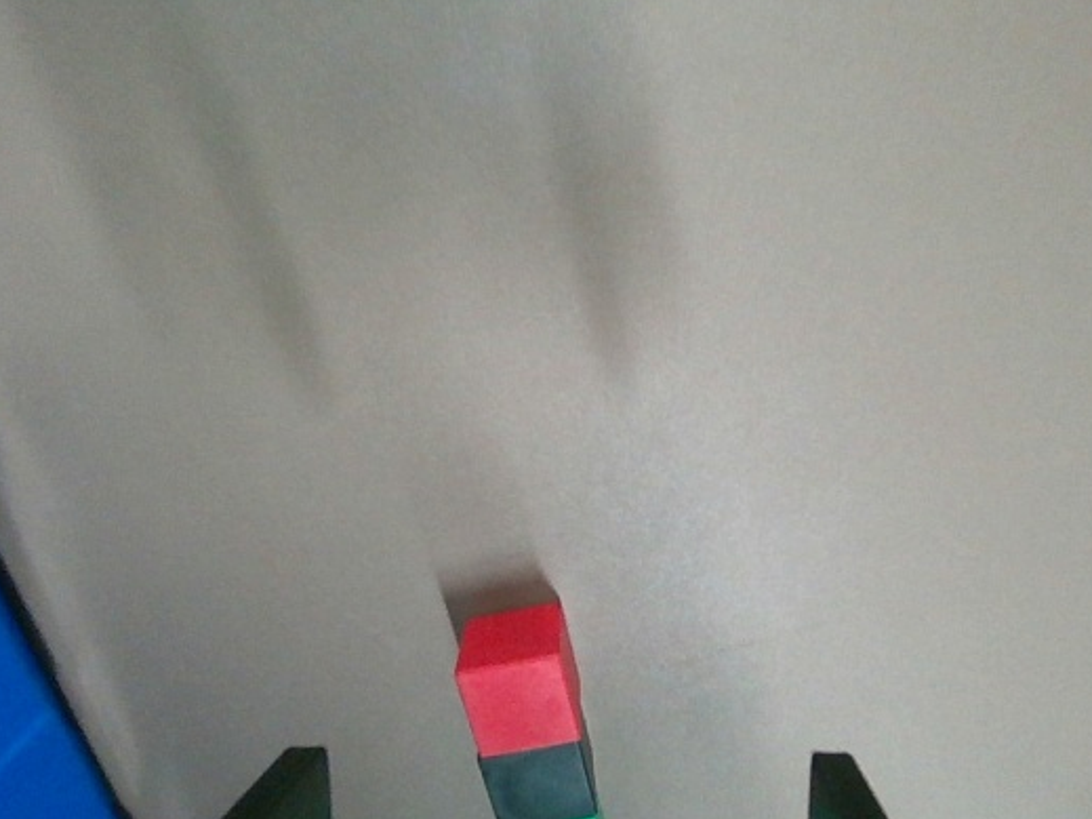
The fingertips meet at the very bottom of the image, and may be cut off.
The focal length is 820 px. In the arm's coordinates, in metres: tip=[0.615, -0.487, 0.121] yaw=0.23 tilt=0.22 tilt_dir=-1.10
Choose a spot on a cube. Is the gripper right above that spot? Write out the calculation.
Cube: at (524, 695)
Spot straight below the gripper: (572, 585)
Gap right in the picture ≈ -0.013 m
Gap up in the picture ≈ -0.013 m
Picture right, in the arm's axes = (cos(yaw), sin(yaw)) = (cos(0.23), sin(0.23)) = (0.974, 0.228)
Picture up, in the arm's axes = (-sin(yaw), cos(yaw)) = (-0.228, 0.974)
Move = gap right × picture right + gap up × picture up = -0.013 × (0.974, 0.228) + (-0.013) × (-0.228, 0.974) = (-0.010, -0.016) m
Target = tip + move = (0.615, -0.487) + (-0.010, -0.016) = (0.605, -0.503) m
Distance to move = √((-0.010)² + (-0.016)²) = 0.019 m
Lined up (within 0.02 m)? 0.019 < 0.02, so yes
